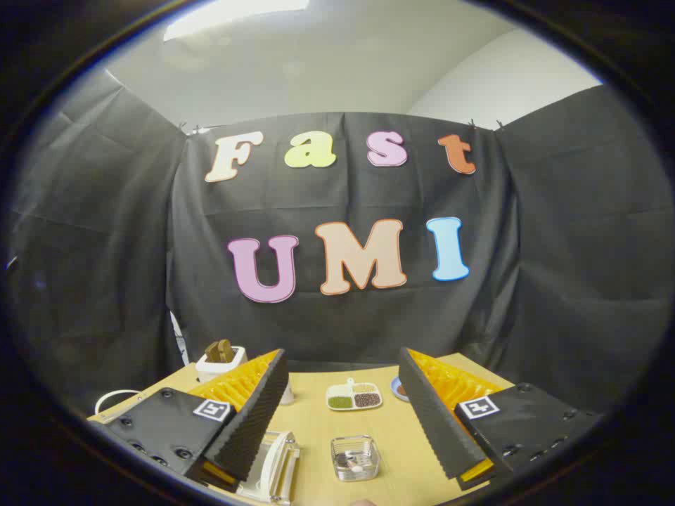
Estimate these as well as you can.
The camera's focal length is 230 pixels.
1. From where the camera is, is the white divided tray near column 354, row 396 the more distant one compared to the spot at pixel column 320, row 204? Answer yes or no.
No.
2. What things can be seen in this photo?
Two black and yellow gripper fingers, colourful letters on a black cloth, a toaster with bread, a white divided dish and a clear square container on a wooden table.
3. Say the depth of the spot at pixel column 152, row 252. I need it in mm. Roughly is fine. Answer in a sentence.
The depth is 907 millimetres.
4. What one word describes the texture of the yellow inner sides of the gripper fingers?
Ridged
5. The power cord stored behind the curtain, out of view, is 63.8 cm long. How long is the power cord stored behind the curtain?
The power cord is 63.8 cm long.
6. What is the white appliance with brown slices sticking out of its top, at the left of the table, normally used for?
Toasting
